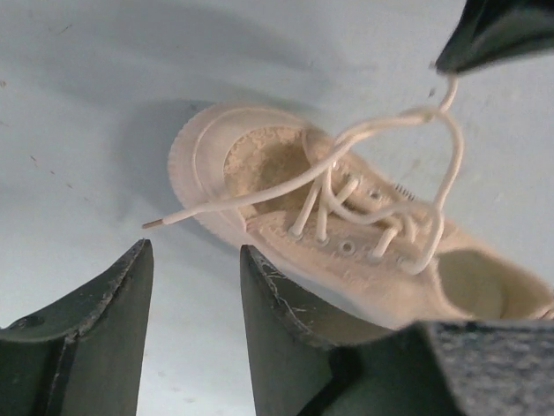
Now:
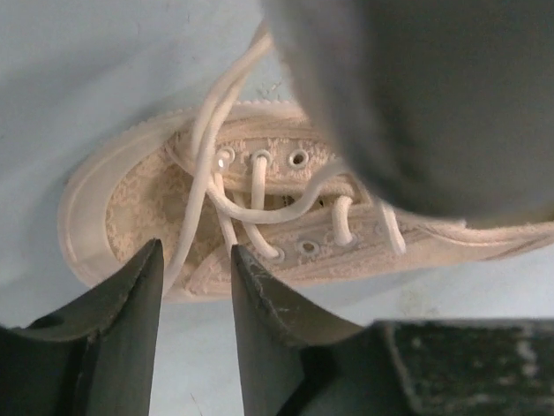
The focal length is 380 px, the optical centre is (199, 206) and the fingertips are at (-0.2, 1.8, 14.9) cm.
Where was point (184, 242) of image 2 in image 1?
[279, 190]
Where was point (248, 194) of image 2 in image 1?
[336, 192]
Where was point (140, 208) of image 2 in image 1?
[257, 153]
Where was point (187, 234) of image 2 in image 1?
[287, 187]
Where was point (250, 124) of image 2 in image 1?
[356, 160]
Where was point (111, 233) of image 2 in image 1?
[233, 151]
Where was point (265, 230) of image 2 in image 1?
[331, 218]
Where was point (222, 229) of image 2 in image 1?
[307, 200]
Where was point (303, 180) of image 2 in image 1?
[373, 206]
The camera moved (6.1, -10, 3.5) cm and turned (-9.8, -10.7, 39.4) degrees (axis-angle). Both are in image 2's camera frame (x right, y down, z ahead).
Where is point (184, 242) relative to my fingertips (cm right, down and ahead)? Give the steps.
Same point in image 1: (279, 190)
Lens distortion: small
Corrected for the turn = (279, 190) rotated by (9.8, 10.7, -39.4) degrees = (301, 49)
Disparity in y = 49 - 242 = -193 px
Pixels from centre = 49 - 206 = -157 px
Depth = (focal length * move down - pixels from centre * move ahead) / disparity = (380 * (-10) - (-157) * 3.5) / (-193) = (-3800 - (-549.5)) / (-193) = -3250.5 / (-193) = 16.8 cm
Right of the camera = (x - centre x) * depth / focal length = (184 - 199) * 16.8 / 380 = -0.7 cm
Down from the camera = (y - centre y) * depth / focal length = (242 - 206) * 16.8 / 380 = 1.6 cm
From the fingertips = (right, down, depth) - fingertips = (-0.7, 1.6, 16.8) - (-0.2, 1.8, 14.9) = (-0.5, -0.2, 1.9) cm
Between the fingers? maybe
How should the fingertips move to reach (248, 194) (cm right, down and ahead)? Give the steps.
Same point in image 1: (336, 192)
Lens distortion: small
Corrected for the turn = (336, 192) rotated by (9.8, 10.7, -39.4) degrees = (355, 6)
Disparity in y = 6 - 194 = -188 px
Pixels from centre = 6 - 206 = -200 px
Depth = (focal length * move down - pixels from centre * move ahead) / disparity = (380 * (-10) - (-200) * 3.5) / (-188) = (-3800 - (-700)) / (-188) = -3100 / (-188) = 16.5 cm
Right of the camera = (x - centre x) * depth / focal length = (248 - 199) * 16.5 / 380 = 2.1 cm
Down from the camera = (y - centre y) * depth / focal length = (194 - 206) * 16.5 / 380 = -0.5 cm
From the fingertips = (right, down, depth) - fingertips = (2.1, -0.5, 16.5) - (-0.2, 1.8, 14.9) = (2.3, -2.3, 1.6) cm
Between the fingers? no
